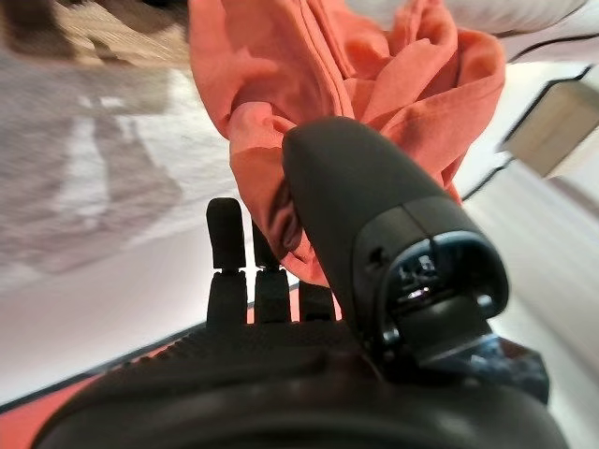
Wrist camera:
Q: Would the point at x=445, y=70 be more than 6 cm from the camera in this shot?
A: Yes
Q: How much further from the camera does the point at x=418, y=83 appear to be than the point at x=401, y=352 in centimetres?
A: About 6.7 cm
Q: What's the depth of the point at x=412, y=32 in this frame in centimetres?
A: About 12.9 cm
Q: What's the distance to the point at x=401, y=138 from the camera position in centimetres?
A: About 11.4 cm
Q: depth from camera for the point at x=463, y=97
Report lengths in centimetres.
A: About 11.3 cm
